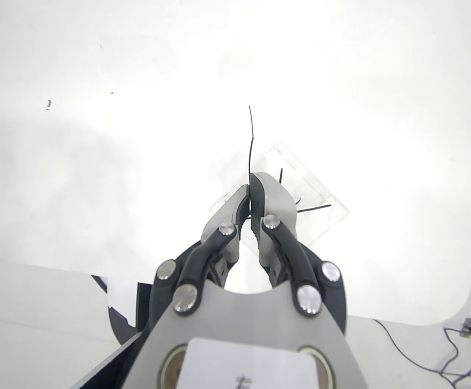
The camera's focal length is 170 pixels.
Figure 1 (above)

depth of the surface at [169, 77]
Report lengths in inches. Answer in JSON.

{"estimate_in": 7.1}

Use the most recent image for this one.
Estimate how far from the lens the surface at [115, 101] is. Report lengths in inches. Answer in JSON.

{"estimate_in": 7.4}

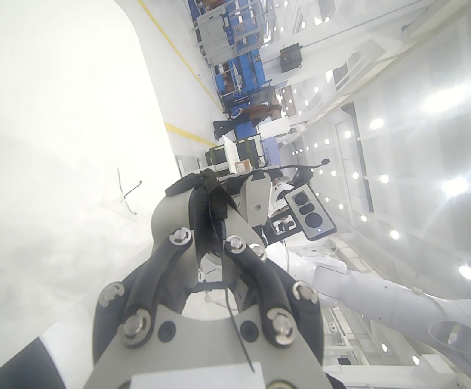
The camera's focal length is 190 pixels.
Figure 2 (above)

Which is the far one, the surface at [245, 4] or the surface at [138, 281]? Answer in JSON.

{"estimate": "surface at [245, 4]"}

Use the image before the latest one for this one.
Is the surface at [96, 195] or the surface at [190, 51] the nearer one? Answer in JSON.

{"estimate": "surface at [190, 51]"}

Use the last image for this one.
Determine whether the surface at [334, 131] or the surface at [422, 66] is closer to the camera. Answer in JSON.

{"estimate": "surface at [422, 66]"}

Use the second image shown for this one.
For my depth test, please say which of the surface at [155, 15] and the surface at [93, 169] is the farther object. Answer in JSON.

{"estimate": "surface at [155, 15]"}

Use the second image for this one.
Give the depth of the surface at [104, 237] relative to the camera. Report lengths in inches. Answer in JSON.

{"estimate_in": 11.3}

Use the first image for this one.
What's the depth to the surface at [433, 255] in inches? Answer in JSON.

{"estimate_in": 7.5}

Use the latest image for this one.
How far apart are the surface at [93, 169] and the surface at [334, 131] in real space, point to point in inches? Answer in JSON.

{"estimate_in": 267.4}

